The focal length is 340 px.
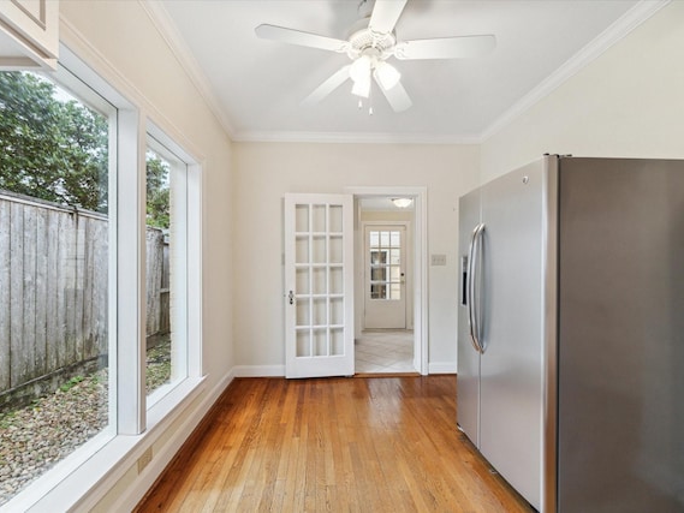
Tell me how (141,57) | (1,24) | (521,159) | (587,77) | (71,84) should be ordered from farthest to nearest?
1. (521,159)
2. (587,77)
3. (141,57)
4. (71,84)
5. (1,24)

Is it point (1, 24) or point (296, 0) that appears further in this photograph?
point (296, 0)

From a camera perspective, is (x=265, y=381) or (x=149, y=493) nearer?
(x=149, y=493)

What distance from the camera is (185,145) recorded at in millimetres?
2279

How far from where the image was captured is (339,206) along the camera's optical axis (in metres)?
3.59

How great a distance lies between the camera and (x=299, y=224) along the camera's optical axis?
11.7 feet

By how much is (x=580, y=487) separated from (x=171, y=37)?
313 centimetres

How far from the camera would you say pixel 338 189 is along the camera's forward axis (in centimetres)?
367

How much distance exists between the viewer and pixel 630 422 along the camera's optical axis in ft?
5.07

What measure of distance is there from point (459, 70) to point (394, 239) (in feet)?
14.0

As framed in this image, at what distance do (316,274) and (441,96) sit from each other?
2040 mm

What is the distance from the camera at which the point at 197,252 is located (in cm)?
261

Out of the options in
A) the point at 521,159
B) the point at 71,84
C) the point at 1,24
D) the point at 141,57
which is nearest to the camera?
the point at 1,24

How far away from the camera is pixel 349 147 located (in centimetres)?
366

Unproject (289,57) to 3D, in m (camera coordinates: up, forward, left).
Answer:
(1.33, 2.25, 0.36)

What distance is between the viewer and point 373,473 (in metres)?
1.94

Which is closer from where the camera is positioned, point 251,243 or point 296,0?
point 296,0

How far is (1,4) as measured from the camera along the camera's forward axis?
55 centimetres

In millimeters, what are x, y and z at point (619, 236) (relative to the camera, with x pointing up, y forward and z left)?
(93, 1558, -1266)

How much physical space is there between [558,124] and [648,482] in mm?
2277

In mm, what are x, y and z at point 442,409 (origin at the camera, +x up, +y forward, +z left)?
(-1272, 2824, -838)

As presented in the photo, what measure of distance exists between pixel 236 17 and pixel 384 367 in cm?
352

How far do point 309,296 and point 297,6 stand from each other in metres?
2.48
